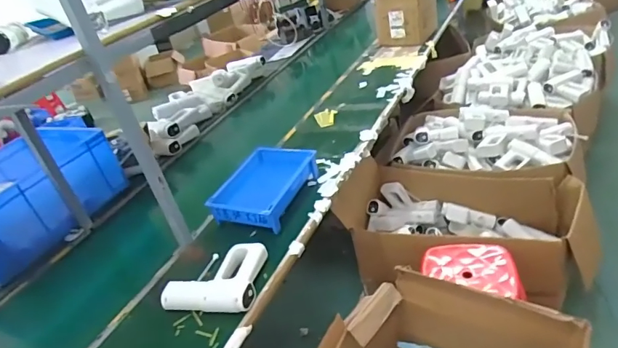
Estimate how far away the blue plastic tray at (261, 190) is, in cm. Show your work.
Opposite edges: (308, 149), (238, 223)
Actual span: about 29.8 cm
Span in the image = sqrt((308 - 238)^2 + (223 - 149)^2) = 102 px
Focal length: about 450 px
Depth = focal length * actual span / span in the image = 450 * 29.8 / 102 = 131.5 cm
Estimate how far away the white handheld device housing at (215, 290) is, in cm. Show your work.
Opposite edges: (161, 294), (256, 294)
Actual span: about 22.7 cm
Span in the image = 256 - 161 = 95 px
Depth = focal length * actual span / span in the image = 450 * 22.7 / 95 = 107.5 cm
